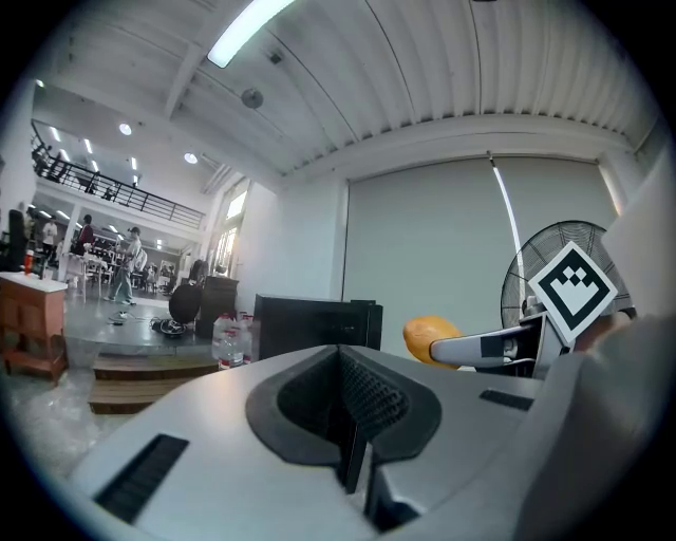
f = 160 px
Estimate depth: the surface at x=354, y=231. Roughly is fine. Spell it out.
two hundred two centimetres

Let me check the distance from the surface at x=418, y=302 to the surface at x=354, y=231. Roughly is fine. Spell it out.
one hundred fifteen centimetres

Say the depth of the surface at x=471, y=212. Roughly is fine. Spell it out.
one hundred thirty-four centimetres

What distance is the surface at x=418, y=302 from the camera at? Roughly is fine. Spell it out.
one hundred fifty-one centimetres

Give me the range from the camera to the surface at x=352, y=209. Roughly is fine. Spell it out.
two hundred ten centimetres

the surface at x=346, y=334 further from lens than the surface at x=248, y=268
no

